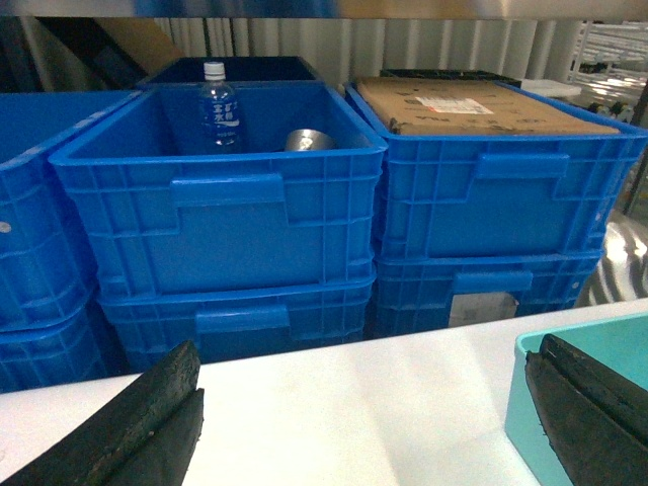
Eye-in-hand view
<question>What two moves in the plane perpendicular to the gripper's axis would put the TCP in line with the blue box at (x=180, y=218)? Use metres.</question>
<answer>left by 0.155 and down by 0.104</answer>
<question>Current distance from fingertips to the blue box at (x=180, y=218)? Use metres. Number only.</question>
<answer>0.343</answer>
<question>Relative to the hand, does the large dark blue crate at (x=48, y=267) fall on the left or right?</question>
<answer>left</answer>
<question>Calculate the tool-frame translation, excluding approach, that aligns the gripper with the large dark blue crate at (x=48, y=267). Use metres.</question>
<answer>left by 0.271 and down by 0.134</answer>
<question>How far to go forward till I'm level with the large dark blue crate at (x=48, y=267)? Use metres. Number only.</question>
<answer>0.245</answer>
